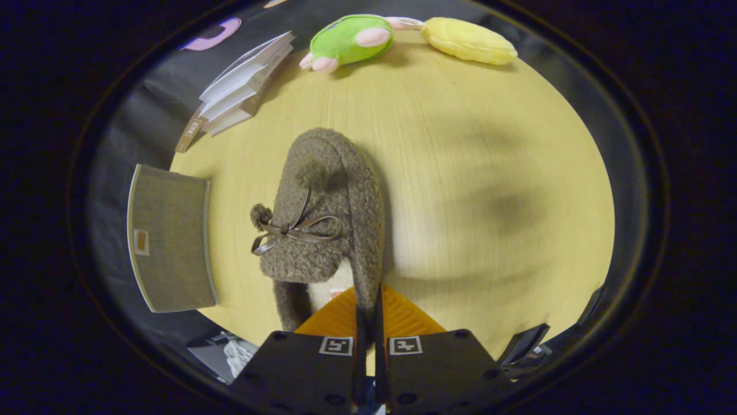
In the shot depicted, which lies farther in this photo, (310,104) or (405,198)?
(310,104)

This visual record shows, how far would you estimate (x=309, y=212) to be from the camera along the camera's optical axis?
0.396ft

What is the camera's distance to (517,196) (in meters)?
0.150

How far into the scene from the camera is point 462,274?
155mm

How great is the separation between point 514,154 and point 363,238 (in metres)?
0.191

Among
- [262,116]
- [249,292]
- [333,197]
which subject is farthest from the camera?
[262,116]

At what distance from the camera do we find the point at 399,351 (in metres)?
0.058

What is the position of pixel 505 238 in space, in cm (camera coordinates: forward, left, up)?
(14.9, -12.9, -2.6)

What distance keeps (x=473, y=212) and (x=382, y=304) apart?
0.123 m

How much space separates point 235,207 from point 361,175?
0.219 m

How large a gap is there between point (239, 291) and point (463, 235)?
1.024ft

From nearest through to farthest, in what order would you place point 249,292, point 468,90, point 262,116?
point 468,90 < point 249,292 < point 262,116

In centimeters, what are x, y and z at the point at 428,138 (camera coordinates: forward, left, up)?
(18.0, -6.0, 9.4)

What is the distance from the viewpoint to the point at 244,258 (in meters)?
0.212

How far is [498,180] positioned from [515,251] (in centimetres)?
8.3

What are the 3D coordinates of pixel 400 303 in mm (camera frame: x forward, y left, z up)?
(113, -19, -68)

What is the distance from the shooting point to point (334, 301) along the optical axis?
0.116m

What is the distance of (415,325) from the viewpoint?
8.5cm

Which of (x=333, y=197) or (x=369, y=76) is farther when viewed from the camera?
(x=369, y=76)

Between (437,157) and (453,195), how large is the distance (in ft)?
0.158

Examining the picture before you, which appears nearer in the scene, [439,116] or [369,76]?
[439,116]

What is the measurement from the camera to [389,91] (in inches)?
7.85

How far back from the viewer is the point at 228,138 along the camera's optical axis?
26.7 cm
